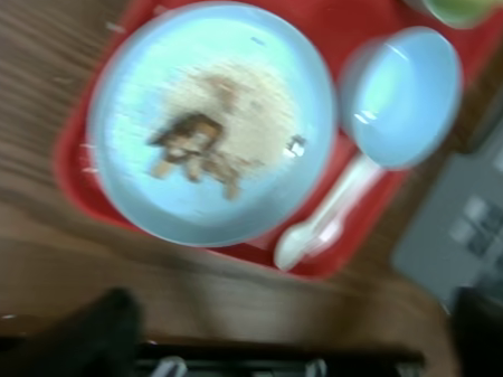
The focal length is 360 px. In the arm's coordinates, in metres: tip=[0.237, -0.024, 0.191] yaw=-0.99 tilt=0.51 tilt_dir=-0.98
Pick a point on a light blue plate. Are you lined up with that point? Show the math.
Light blue plate: pixel (180, 209)
Spot straight below the gripper: (157, 116)
Gap right in the image ≈ 0.006 m
Gap up in the image ≈ -0.080 m
Image right, in the arm's axes = (cos(yaw), sin(yaw)) = (cos(-0.99), sin(-0.99)) = (0.549, -0.836)
Image up, in the arm's axes = (-sin(yaw), cos(yaw)) = (0.836, 0.549)
Move = gap right × image right + gap up × image up = 0.006 × (0.549, -0.836) + (-0.080) × (0.836, 0.549) = (-0.064, -0.049) m
Goal = tip + move = (0.237, -0.024) + (-0.064, -0.049) = (0.173, -0.073) m
Length of the move = √((-0.064)² + (-0.049)²) = 0.081 m
Lined up (within 0.02 m)? 0.081 ≥ 0.02, so no
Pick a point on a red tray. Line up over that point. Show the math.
Red tray: pixel (342, 7)
Spot straight below the gripper: (157, 116)
Gap right in the image ≈ 0.155 m
Gap up in the image ≈ 0.068 m
Image right, in the arm's axes = (cos(yaw), sin(yaw)) = (cos(-0.99), sin(-0.99)) = (0.549, -0.836)
Image up, in the arm's axes = (-sin(yaw), cos(yaw)) = (0.836, 0.549)
Move = gap right × image right + gap up × image up = 0.155 × (0.549, -0.836) + 0.068 × (0.836, 0.549) = (0.142, -0.092) m
Goal = tip + move = (0.237, -0.024) + (0.142, -0.092) = (0.379, -0.116) m
Length of the move = √(0.142² + (-0.092)²) = 0.169 m
Lined up before moving (within 0.02 m)? 0.169 ≥ 0.02, so no
